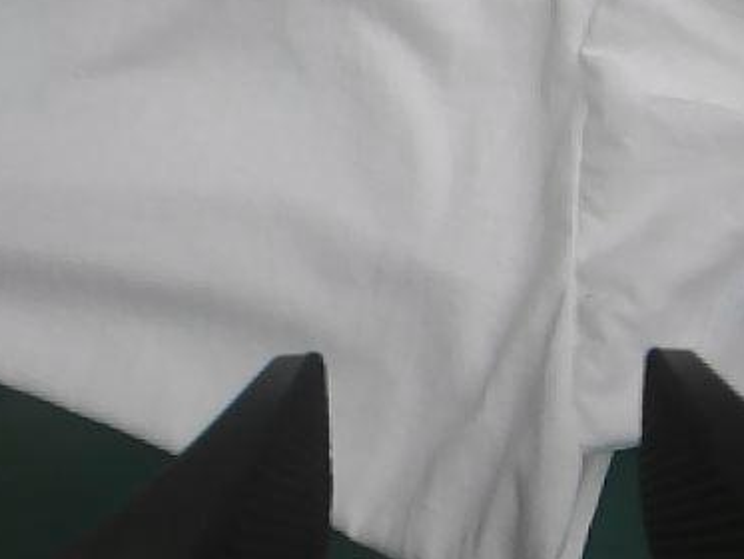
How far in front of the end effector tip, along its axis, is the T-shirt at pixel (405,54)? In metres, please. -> 0.227
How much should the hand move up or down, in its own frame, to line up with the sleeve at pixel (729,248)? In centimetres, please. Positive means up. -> -6.1
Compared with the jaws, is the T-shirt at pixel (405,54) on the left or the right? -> left
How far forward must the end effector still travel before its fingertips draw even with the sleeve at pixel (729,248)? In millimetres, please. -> 177
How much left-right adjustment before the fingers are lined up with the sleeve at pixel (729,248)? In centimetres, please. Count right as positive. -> +8.1
